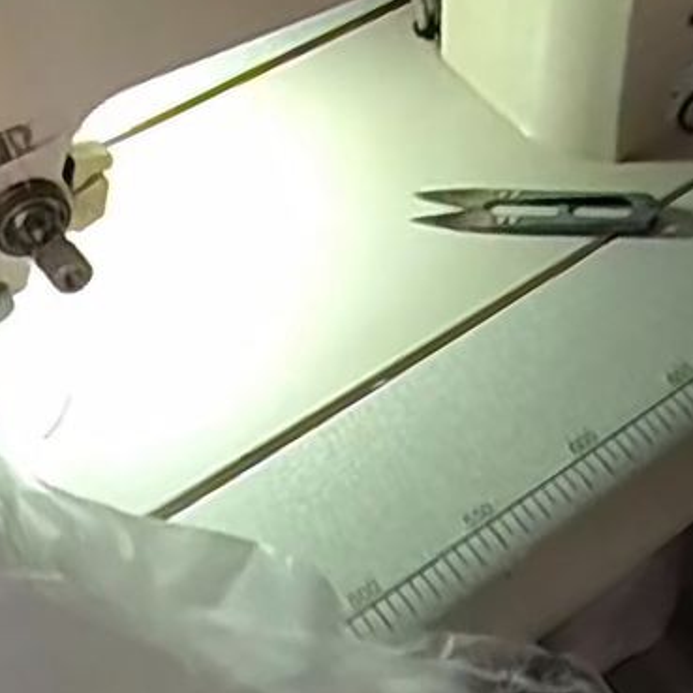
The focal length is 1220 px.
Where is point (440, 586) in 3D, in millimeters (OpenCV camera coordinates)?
(33, 84, 426)

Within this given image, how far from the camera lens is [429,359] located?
1.575 ft

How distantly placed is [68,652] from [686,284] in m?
0.288

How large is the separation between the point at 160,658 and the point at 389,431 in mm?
138

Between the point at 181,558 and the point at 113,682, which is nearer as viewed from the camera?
the point at 113,682

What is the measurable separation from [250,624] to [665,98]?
0.304 m

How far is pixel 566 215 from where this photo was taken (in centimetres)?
51.8

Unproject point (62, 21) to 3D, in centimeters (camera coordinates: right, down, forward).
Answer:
(-7.7, -8.9, 33.7)

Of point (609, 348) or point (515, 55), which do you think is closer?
point (609, 348)

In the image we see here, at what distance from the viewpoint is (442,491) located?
0.447 metres

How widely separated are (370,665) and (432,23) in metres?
0.338

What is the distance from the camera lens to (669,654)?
1.196 metres

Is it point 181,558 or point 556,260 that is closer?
point 181,558

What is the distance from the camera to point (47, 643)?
355mm

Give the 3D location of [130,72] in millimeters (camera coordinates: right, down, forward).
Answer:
(-63, -81, 362)

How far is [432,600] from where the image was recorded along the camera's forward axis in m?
0.423

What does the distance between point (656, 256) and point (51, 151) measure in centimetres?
26.4

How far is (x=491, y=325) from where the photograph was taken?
1.602 feet

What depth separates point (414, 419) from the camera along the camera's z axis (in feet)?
1.533

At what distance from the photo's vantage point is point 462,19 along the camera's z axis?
1.821 feet

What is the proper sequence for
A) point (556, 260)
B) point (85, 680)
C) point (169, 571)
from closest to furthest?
point (85, 680)
point (169, 571)
point (556, 260)

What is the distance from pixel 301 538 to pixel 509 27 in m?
0.245

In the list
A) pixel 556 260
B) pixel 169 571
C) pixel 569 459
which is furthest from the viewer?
pixel 556 260
